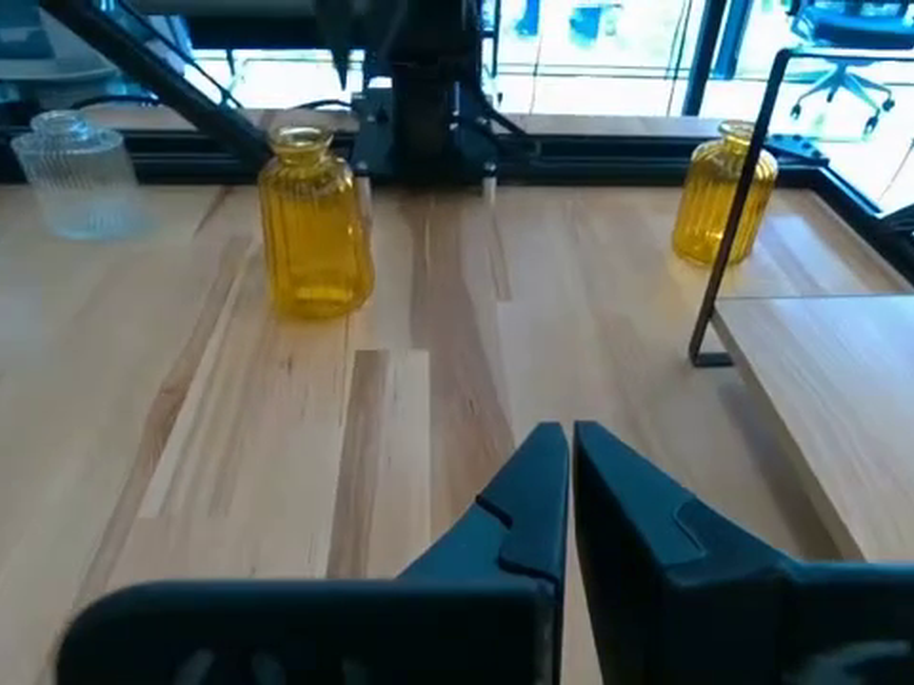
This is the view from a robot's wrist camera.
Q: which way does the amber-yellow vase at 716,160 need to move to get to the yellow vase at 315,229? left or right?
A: left
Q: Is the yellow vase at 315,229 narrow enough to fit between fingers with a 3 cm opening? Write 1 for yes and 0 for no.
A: 0
